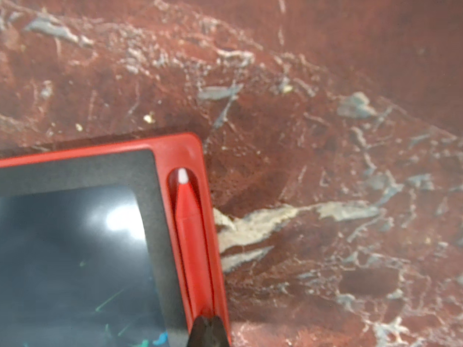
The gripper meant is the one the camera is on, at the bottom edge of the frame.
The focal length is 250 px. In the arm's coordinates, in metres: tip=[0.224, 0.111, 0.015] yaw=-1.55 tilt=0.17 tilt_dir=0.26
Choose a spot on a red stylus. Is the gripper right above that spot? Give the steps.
Red stylus: at (191, 237)
Going straight down, the gripper lands at: (208, 313)
Error right in the picture ≈ -0.005 m
Error up in the picture ≈ 0.036 m
Picture right, in the arm's axes = (cos(yaw), sin(yaw)) = (cos(-1.55), sin(-1.55)) = (0.021, -1.000)
Picture up, in the arm's axes = (-sin(yaw), cos(yaw)) = (1.000, 0.021)
Move = error right · picture right + error up · picture up = -0.005 · (0.021, -1.000) + 0.036 · (1.000, 0.021) = (0.036, 0.006) m
New position = tip + move = (0.224, 0.111) + (0.036, 0.006) = (0.260, 0.117) m
Distance to move = √(0.036² + 0.006²) = 0.036 m
Lined up (within 0.02 m)? 0.036 ≥ 0.02, so no
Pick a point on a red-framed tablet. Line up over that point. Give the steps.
Red-framed tablet: at (11, 260)
Going straight down, the gripper lands at: (208, 313)
Error right in the picture ≈ -0.076 m
Error up in the picture ≈ 0.023 m
Picture right, in the arm's axes = (cos(yaw), sin(yaw)) = (cos(-1.55), sin(-1.55)) = (0.021, -1.000)
Picture up, in the arm's axes = (-sin(yaw), cos(yaw)) = (1.000, 0.021)
Move = error right · picture right + error up · picture up = -0.076 · (0.021, -1.000) + 0.023 · (1.000, 0.021) = (0.021, 0.076) m
New position = tip + move = (0.224, 0.111) + (0.021, 0.076) = (0.245, 0.187) m
Distance to move = √(0.021² + 0.076²) = 0.079 m
Already lined up (within 0.02 m)? 0.079 ≥ 0.02, so no
